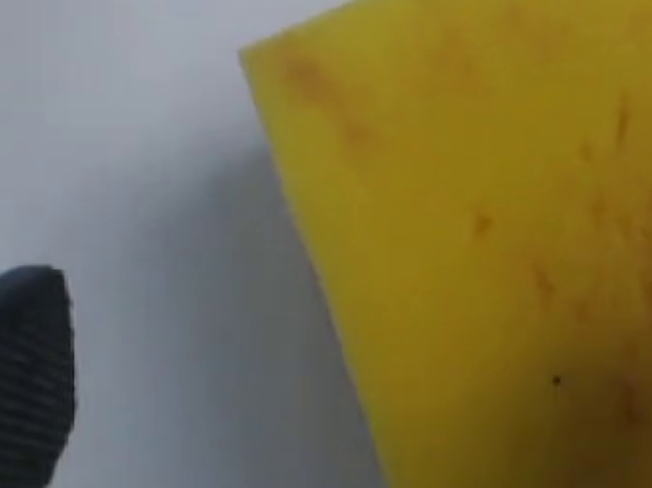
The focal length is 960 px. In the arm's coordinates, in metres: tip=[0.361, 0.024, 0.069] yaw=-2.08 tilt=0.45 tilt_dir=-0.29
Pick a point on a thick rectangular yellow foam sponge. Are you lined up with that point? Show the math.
Thick rectangular yellow foam sponge: at (608, 276)
Where the gripper would land: (479, 329)
Error right in the picture ~ 0.021 m
Error up in the picture ~ 0.008 m
Picture right, in the arm's axes = (cos(yaw), sin(yaw)) = (cos(-2.08), sin(-2.08)) = (-0.487, -0.873)
Picture up, in the arm's axes = (-sin(yaw), cos(yaw)) = (0.873, -0.487)
Move = error right * picture right + error up * picture up = 0.021 * (-0.487, -0.873) + 0.008 * (0.873, -0.487) = (-0.003, -0.022) m
New position = tip + move = (0.361, 0.024) + (-0.003, -0.022) = (0.358, 0.002) m
Length of the move = sqrt((-0.003)**2 + (-0.022)**2) = 0.022 m
Lined up (within 0.02 m)? 0.022 >= 0.02, so no
